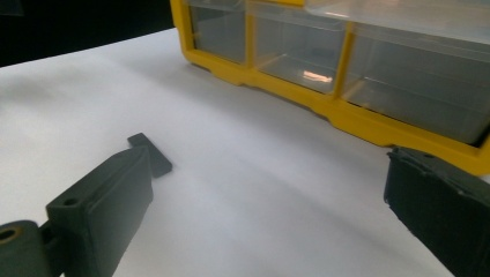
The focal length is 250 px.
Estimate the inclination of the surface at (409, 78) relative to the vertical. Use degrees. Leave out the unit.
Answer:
0
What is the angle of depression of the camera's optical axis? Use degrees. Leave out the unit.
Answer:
38
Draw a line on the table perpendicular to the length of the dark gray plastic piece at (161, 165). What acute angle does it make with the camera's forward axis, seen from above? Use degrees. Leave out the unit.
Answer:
50
